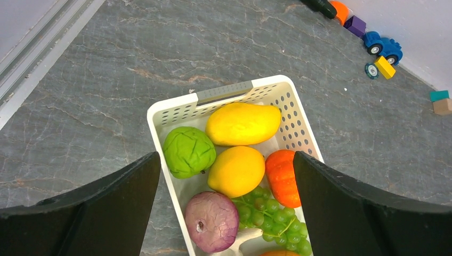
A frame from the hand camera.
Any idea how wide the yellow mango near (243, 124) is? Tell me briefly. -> Probably around 2.4 inches.
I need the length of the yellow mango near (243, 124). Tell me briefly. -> I'd say 4.4 inches.
